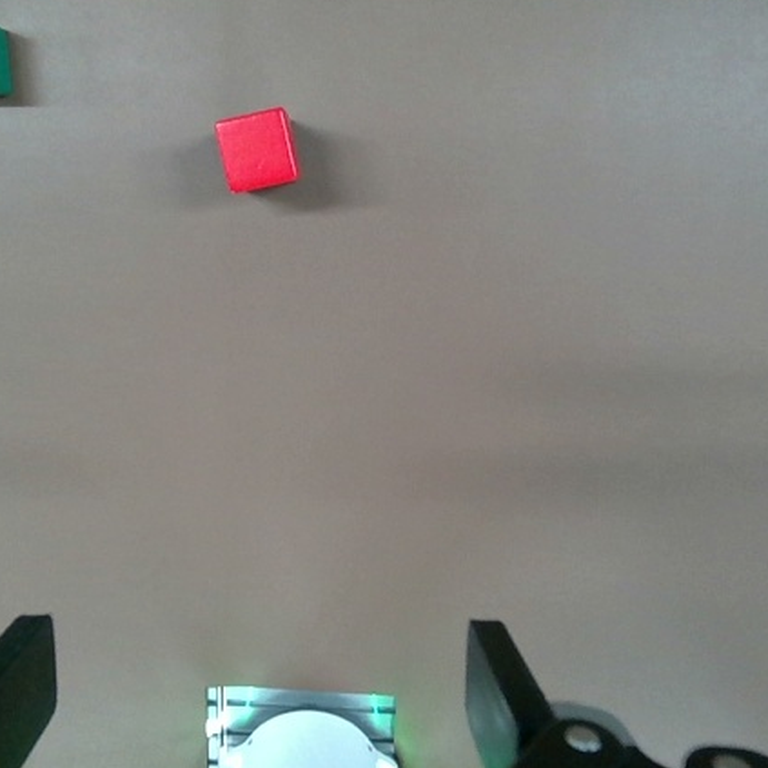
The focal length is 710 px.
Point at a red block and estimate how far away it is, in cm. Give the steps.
Position in the image: (256, 149)
Endpoints: (249, 112), (268, 190)
Span in pixels = sqrt((268 - 249)**2 + (190 - 112)**2) = 80 px
Actual span ~ 5.6 cm
Depth = focal length * actual span / span in pixels = 710 * 5.6 / 80 = 49.7 cm
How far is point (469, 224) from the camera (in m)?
0.582
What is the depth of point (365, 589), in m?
0.680
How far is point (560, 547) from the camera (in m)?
0.659
